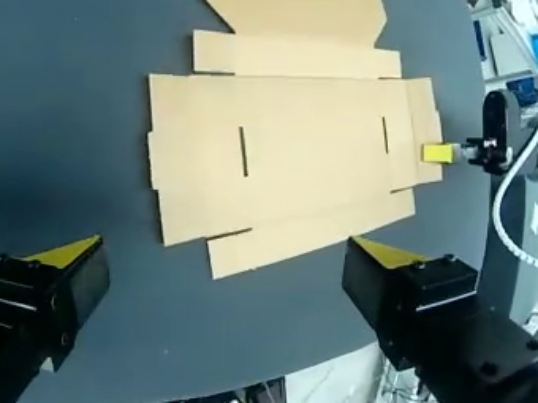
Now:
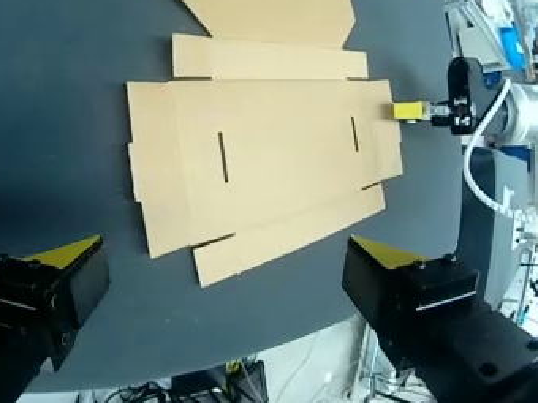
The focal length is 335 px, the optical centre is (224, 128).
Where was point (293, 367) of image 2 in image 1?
[315, 381]
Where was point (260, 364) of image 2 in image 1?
[281, 378]
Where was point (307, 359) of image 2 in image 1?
[330, 374]
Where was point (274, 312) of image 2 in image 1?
[278, 344]
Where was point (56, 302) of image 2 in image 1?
on the gripper
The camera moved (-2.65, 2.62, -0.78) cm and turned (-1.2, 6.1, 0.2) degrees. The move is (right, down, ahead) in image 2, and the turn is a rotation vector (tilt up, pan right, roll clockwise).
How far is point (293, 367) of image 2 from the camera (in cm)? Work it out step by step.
In image 1: (315, 381)
Lens distortion: too large to triangulate
Depth ~ 124.4 cm
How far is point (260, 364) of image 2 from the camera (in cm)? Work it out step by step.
In image 1: (281, 378)
Lens distortion: too large to triangulate
Depth ~ 109.6 cm
